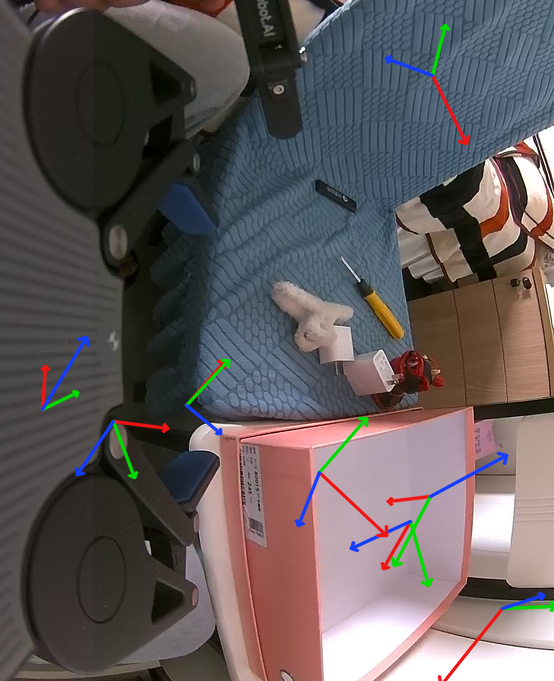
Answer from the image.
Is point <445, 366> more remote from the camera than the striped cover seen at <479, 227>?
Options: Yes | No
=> Yes
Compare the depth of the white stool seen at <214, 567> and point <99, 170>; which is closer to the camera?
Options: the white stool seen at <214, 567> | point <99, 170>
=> point <99, 170>
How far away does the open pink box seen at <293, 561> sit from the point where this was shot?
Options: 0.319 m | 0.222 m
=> 0.222 m
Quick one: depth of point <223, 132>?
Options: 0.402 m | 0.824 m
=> 0.402 m
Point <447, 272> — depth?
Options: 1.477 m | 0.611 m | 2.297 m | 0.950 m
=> 0.950 m
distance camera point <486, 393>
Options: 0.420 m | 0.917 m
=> 0.917 m
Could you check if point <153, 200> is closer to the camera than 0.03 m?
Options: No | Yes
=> No
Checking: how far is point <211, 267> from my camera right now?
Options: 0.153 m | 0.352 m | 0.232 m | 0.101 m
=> 0.352 m
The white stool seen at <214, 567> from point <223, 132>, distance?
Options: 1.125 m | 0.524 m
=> 0.524 m
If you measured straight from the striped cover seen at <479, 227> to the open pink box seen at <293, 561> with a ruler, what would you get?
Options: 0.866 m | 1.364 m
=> 0.866 m
